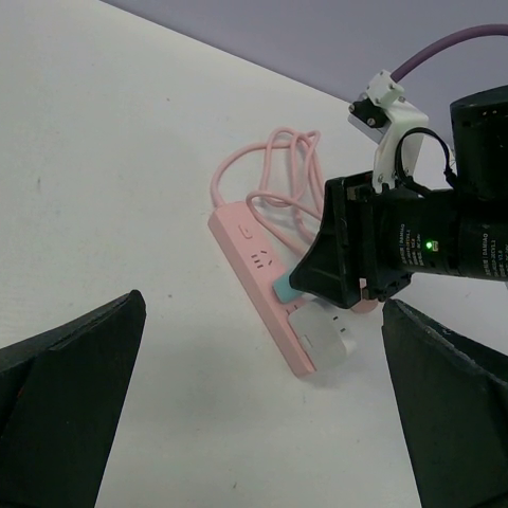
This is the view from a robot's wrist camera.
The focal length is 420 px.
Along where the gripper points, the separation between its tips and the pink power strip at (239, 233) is 22.3 cm.
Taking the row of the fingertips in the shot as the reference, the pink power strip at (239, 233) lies above it.
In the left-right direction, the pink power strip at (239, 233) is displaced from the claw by 3.9 cm to the left.
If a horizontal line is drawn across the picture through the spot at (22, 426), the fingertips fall above it.
